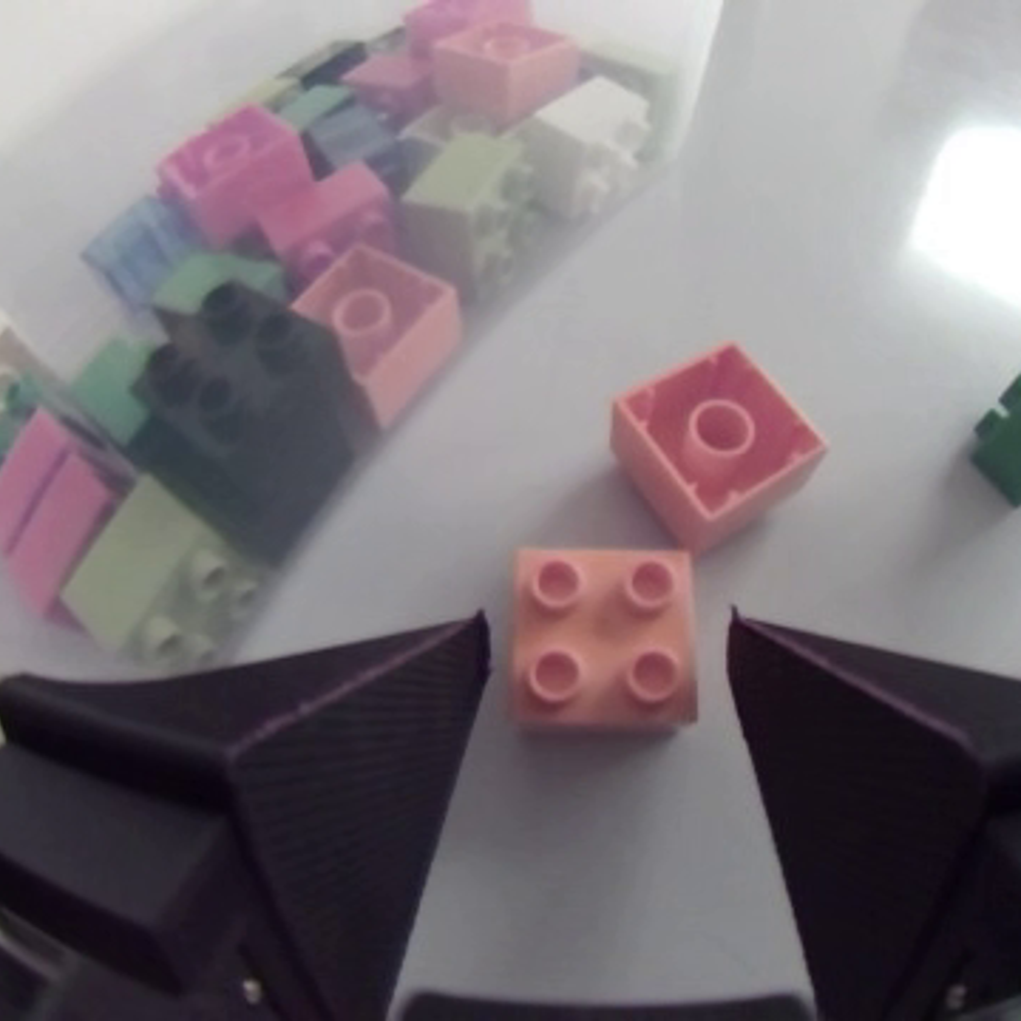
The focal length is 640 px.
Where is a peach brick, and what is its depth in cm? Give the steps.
Location: (608, 631)
Edge pixels: (506, 639), (693, 639)
Size in pixels = 693 − 506 = 187 px
True size ≈ 3.0 cm
Depth = focal length × true size / size in pixels = 640 × 3.0 / 187 = 10.3 cm
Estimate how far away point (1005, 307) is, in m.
0.178
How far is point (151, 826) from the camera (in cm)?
3.5
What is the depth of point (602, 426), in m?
0.149
